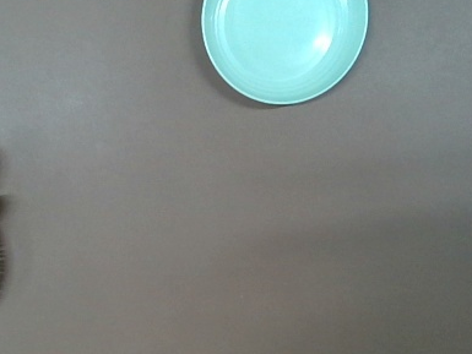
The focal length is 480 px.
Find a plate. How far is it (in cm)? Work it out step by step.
Pixel: (286, 5)
Edge pixels: (201, 16), (367, 16)
Size in pixels = 367 - 201 = 166 px
Physical size ≈ 19.8 cm
Depth = focal length * physical size / size in pixels = 480 * 19.8 / 166 = 57.3 cm
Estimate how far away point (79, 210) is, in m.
0.642
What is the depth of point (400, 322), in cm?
66.3
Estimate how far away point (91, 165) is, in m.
0.630
